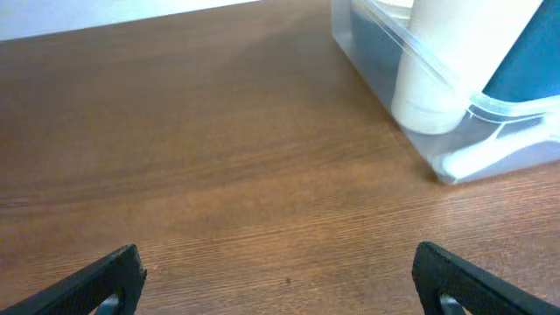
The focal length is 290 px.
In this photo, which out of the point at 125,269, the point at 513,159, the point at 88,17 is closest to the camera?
the point at 125,269

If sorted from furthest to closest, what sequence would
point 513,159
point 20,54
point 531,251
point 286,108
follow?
point 20,54 > point 286,108 > point 513,159 > point 531,251

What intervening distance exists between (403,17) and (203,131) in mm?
240

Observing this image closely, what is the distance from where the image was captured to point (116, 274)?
3.17 inches

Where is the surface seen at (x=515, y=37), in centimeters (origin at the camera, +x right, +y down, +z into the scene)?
(17.6, -9.1, 21.1)

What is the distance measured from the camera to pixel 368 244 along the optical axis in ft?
0.737

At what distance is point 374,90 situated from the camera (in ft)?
1.113

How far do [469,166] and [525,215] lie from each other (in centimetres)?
5.7

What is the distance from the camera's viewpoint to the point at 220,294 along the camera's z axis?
0.210 metres

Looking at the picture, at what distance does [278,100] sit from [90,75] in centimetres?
30.0

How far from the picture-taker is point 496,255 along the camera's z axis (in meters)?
0.211

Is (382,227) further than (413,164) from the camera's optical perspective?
No

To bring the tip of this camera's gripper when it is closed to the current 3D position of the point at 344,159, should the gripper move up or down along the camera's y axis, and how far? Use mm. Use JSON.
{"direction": "up", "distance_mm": 32}

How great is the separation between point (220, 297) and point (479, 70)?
26.7 cm

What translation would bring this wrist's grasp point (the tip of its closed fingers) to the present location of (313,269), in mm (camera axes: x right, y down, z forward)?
(26, 51, 121)

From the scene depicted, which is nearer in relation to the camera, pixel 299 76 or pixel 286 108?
pixel 286 108

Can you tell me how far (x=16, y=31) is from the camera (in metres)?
0.529

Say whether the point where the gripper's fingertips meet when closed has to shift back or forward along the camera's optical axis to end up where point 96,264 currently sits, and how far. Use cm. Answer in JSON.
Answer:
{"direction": "back", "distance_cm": 1.9}

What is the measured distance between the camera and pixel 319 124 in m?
0.315

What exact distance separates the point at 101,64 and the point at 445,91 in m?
0.480

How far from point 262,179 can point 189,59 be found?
0.854 ft

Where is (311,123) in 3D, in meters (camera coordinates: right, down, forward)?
(0.035, -0.038, 0.317)

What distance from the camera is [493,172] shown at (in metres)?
0.253

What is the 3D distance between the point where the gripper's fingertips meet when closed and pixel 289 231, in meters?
0.145

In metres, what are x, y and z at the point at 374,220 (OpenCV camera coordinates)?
(0.079, 0.052, 0.237)

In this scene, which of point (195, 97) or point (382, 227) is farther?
point (195, 97)

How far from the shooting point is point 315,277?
8.34 inches
